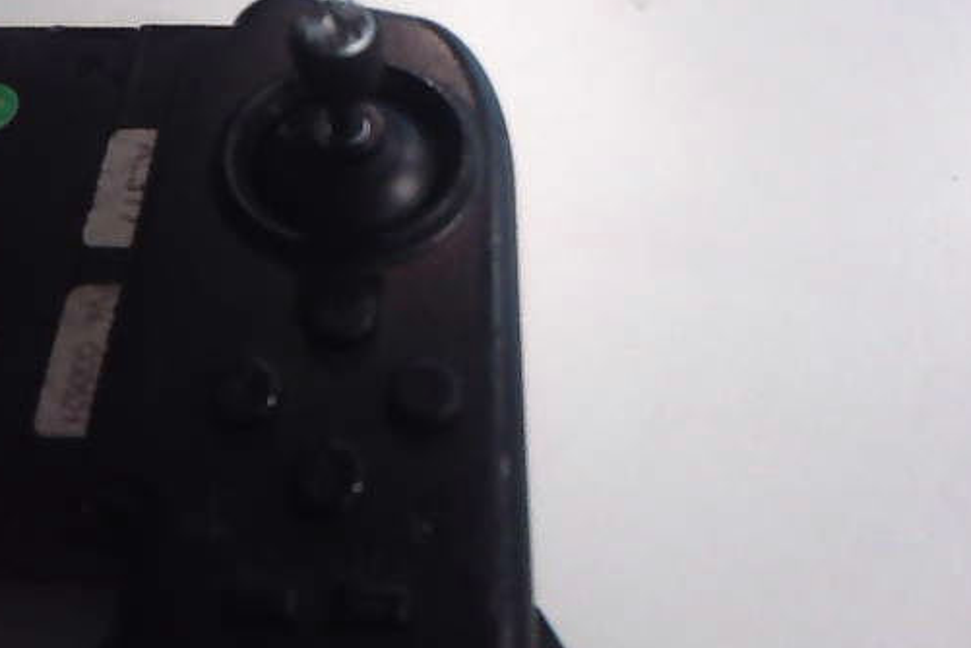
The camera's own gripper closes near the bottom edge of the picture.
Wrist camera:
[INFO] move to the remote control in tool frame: Left by 2.0 centimetres, then up by 2.9 centimetres, then forward by 1.6 centimetres.
